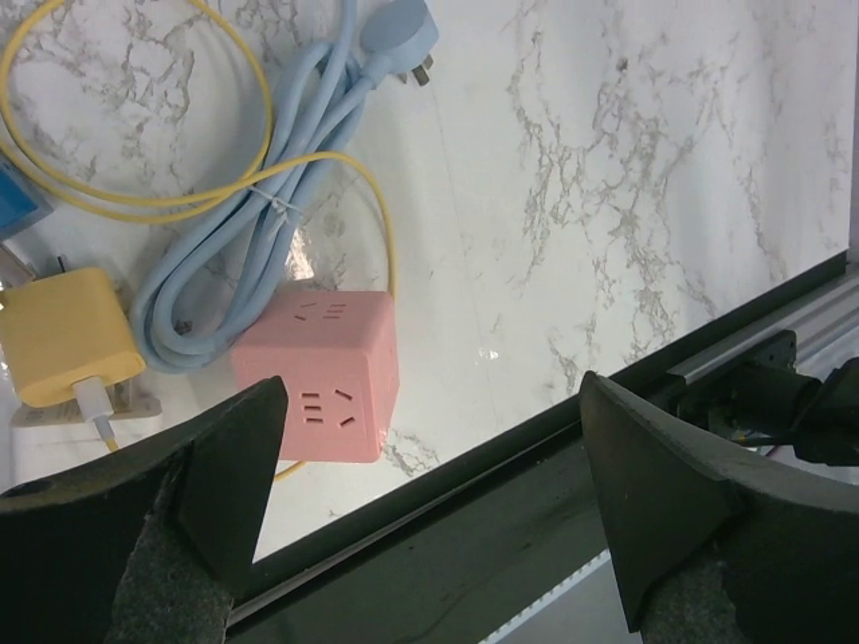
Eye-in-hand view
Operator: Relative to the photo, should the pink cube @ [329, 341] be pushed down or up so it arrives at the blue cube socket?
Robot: Up.
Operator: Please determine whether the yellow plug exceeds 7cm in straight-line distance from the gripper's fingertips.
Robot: Yep.
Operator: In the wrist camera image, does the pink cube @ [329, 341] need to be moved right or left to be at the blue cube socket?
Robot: Left.
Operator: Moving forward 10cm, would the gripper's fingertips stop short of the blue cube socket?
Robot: Nope.
